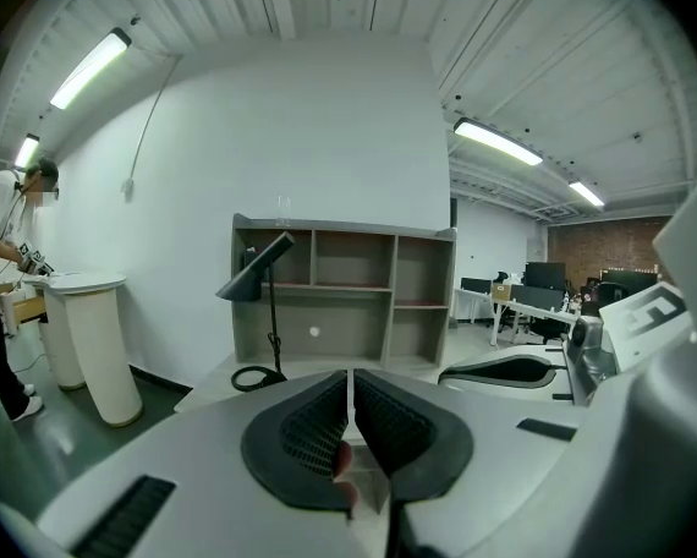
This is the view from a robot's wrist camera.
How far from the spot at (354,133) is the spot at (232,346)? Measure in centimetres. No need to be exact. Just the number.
120
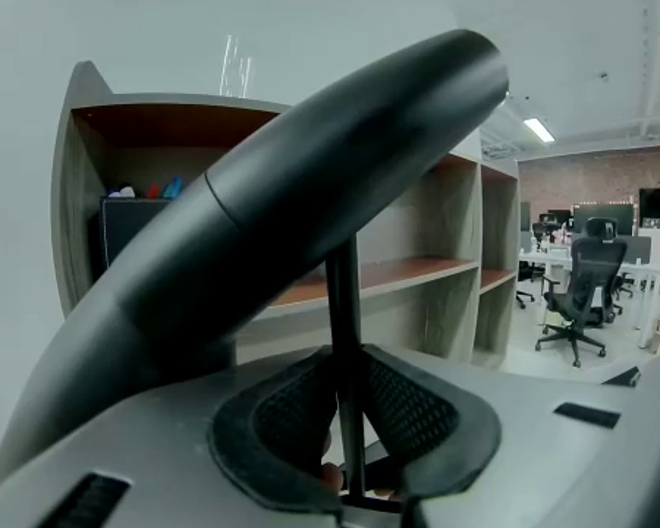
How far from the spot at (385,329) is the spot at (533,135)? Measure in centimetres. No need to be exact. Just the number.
481
